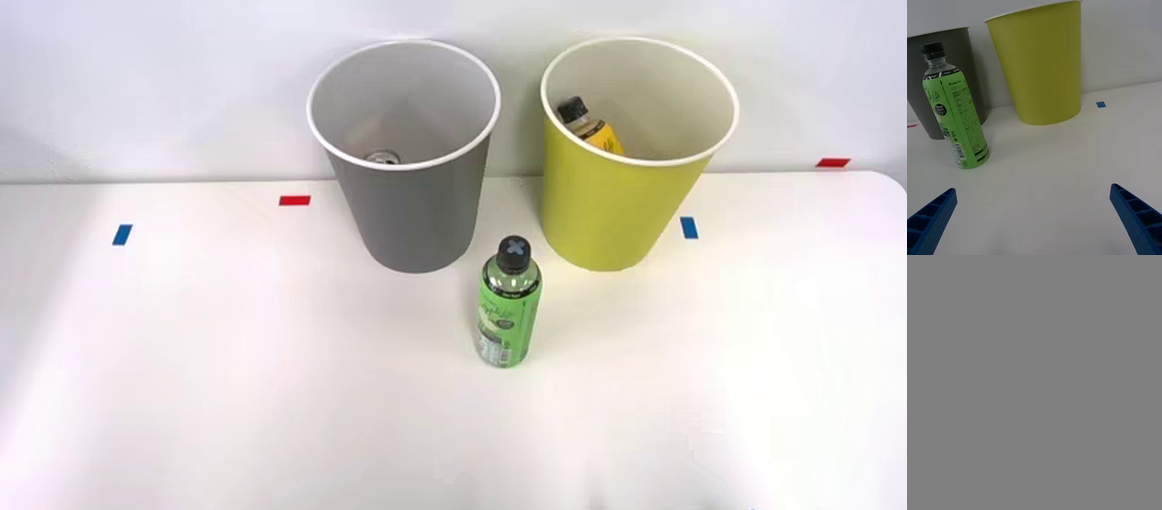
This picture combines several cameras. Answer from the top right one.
Input: depth of the green bottle @ (954, 116)
[centimeters] Reply in plain English.
Output: It's roughly 32.2 centimeters from the lens.
Input: The spot at (1125, 153) closer than the gray bin @ (963, 54)?
Output: yes
Input: I'd like to know the distance between the light green bin @ (1040, 62) and the gray bin @ (963, 54). [centimeters] Reply in plain English.
Output: Around 18.0 centimeters.
Input: Estimate depth: the light green bin @ (1040, 62). [centimeters] Reply in plain English.
Output: About 40.4 centimeters.
Input: how much further back is the spot at (946, 95) compared to the spot at (1060, 217)
[centimeters] Reply in plain English.
Output: The spot at (946, 95) is 6.6 centimeters farther back.
Input: Depth of the spot at (1052, 147) from the viewer? [centimeters] Reply in plain English.
Output: 38.3 centimeters, roughly.
Input: Find the distance between the spot at (1008, 3) and the camera. [centimeters] Reply in plain English.
Output: Its depth is about 52.0 centimeters.
Input: Estimate how far the spot at (1060, 217) lies from the spot at (1052, 147) in the physical scene. [centimeters] Reply in plain English.
Output: Just about 15.9 centimeters.
